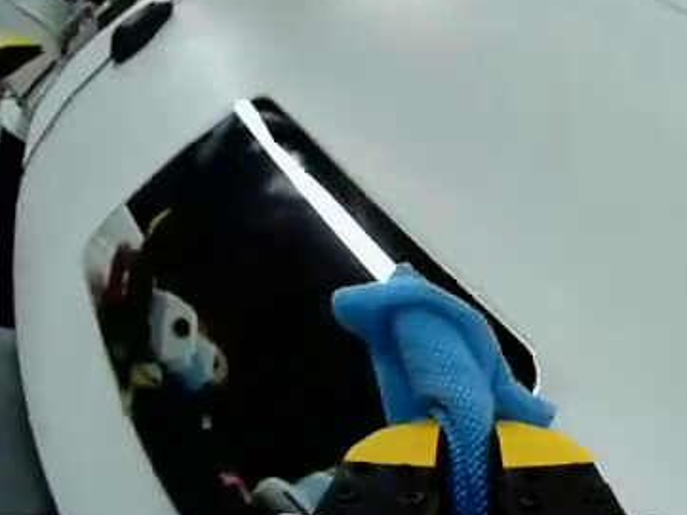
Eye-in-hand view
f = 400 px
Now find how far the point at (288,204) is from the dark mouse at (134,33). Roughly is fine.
around 37 cm
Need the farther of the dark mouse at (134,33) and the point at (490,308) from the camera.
the dark mouse at (134,33)
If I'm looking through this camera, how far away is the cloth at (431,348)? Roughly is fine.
around 11 cm
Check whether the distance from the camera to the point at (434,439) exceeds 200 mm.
no
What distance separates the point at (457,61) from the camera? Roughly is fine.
around 21 cm
